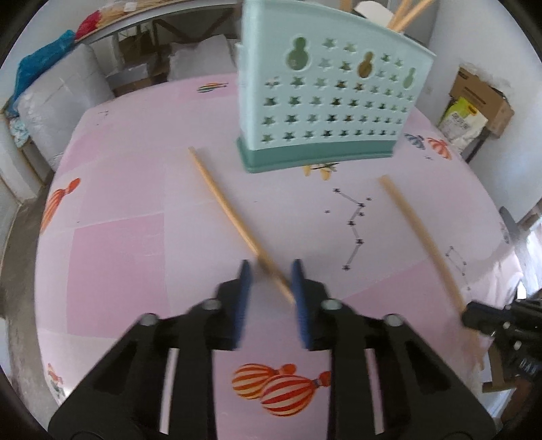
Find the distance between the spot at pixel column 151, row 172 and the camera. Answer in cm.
17.3
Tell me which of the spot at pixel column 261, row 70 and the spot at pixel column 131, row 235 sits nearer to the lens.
spot at pixel column 261, row 70
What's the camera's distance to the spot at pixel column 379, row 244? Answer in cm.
15.1
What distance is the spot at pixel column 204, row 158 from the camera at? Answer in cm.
18.9
